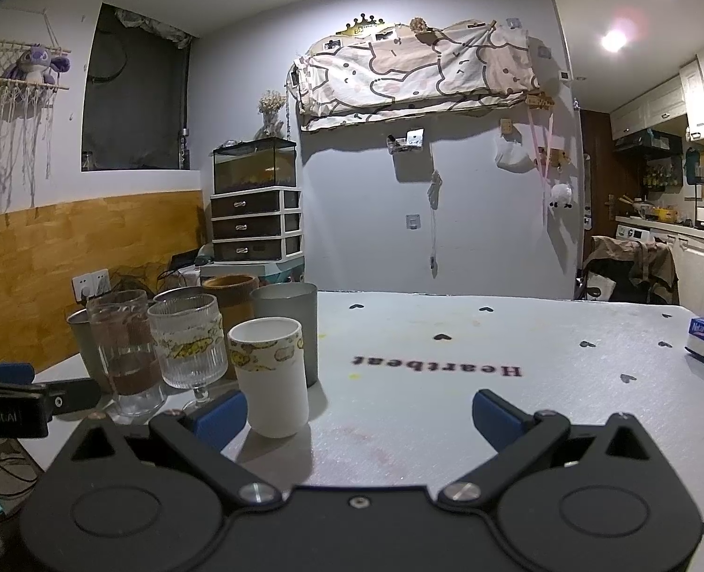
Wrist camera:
estimated depth of the spot at pixel 628,285 (m) ... 1.029
the spot at pixel 192,116-the spot at pixel 104,148 closer to camera ... spot at pixel 104,148
the spot at pixel 581,265 distance to camera (m) ... 1.136
closer to viewer the spot at pixel 259,429 vs the spot at pixel 591,244 ... spot at pixel 259,429
real distance the spot at pixel 192,116 to the spot at pixel 581,265 (m) ... 1.908
Euclidean the spot at pixel 150,116–the spot at pixel 591,244 (m) ... 1.975
the spot at pixel 150,116 z-depth (m) ... 1.297
